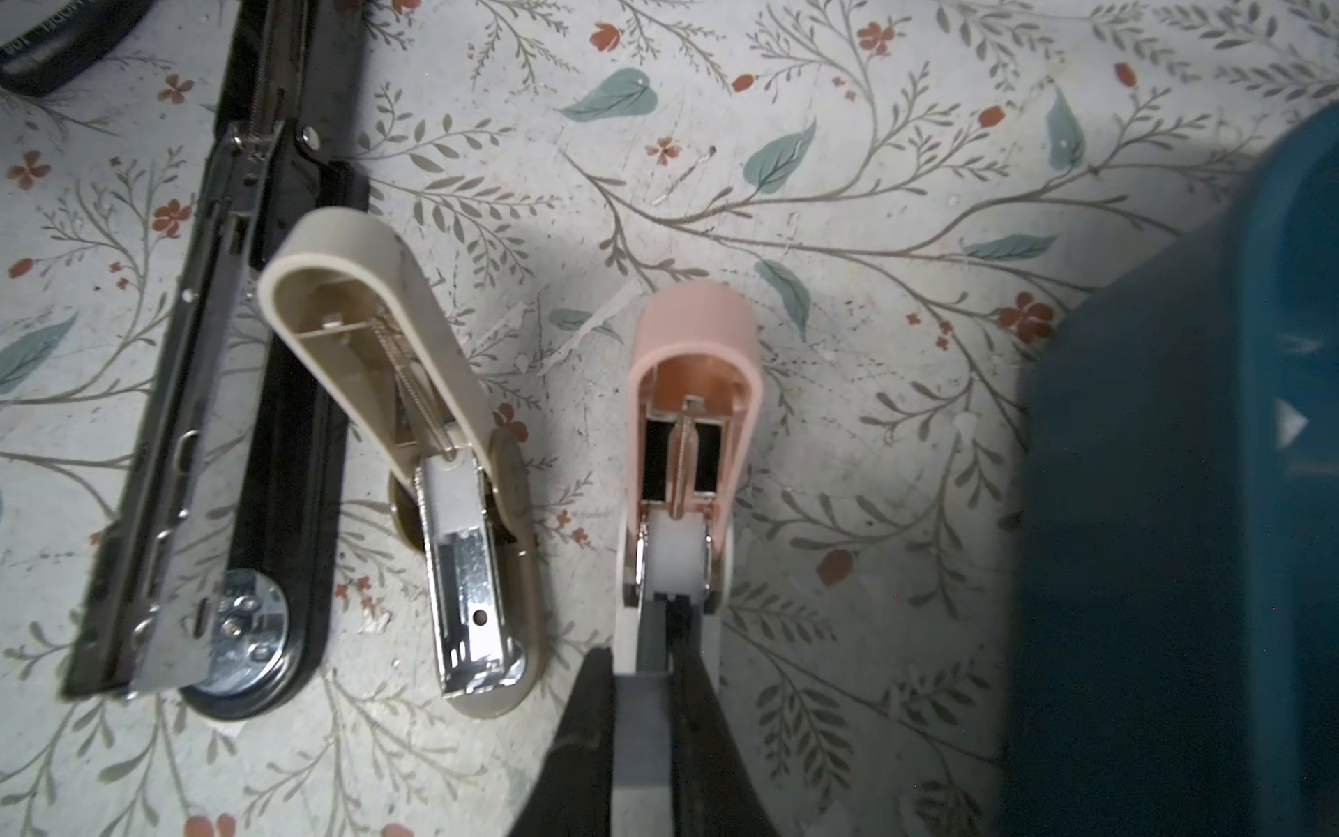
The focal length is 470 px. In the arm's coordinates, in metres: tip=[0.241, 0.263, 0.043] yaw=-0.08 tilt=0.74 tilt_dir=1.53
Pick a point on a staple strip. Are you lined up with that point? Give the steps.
Staple strip: pixel (642, 724)
Spot straight below the gripper: (644, 642)
Error right in the image ≈ 0.001 m
Error up in the image ≈ -0.003 m
Image right, in the arm's axes = (cos(yaw), sin(yaw)) = (cos(-0.08), sin(-0.08)) = (0.997, -0.080)
Image up, in the arm's axes = (-sin(yaw), cos(yaw)) = (0.080, 0.997)
Move = error right * image right + error up * image up = 0.001 * (0.997, -0.080) + (-0.003) * (0.080, 0.997) = (0.001, -0.003) m
New position = tip + move = (0.241, 0.263) + (0.001, -0.003) = (0.242, 0.260) m
Length of the move = sqrt(0.001^2 + (-0.003)^2) = 0.003 m
Lined up (within 0.02 m)? 0.003 < 0.02, so yes
